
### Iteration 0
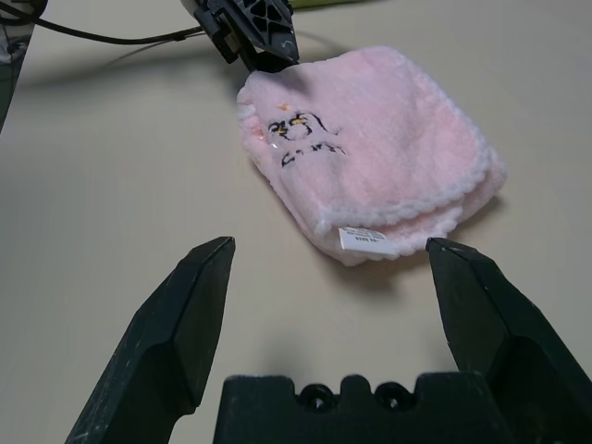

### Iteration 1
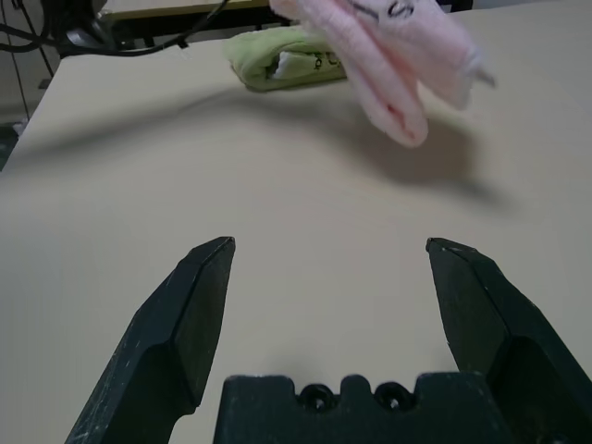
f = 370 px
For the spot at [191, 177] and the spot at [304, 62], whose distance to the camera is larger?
the spot at [304, 62]
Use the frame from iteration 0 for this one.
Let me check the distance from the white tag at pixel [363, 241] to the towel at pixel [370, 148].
64 mm
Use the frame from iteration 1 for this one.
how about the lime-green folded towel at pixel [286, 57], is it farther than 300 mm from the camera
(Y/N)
Y
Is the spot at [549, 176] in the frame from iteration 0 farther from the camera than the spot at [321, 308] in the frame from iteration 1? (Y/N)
Y
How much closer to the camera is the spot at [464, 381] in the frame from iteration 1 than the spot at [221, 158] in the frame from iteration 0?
189 mm
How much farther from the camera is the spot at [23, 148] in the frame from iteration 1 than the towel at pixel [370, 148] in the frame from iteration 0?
111 mm
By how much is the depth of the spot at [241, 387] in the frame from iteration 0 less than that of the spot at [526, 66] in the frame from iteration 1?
475 mm
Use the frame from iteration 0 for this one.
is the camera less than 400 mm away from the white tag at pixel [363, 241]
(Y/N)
Y
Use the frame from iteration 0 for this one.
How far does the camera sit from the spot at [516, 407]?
77 mm
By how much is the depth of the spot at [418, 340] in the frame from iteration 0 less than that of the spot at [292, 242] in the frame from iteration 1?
54 mm
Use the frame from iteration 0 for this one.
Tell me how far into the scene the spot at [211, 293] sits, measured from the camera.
105 mm
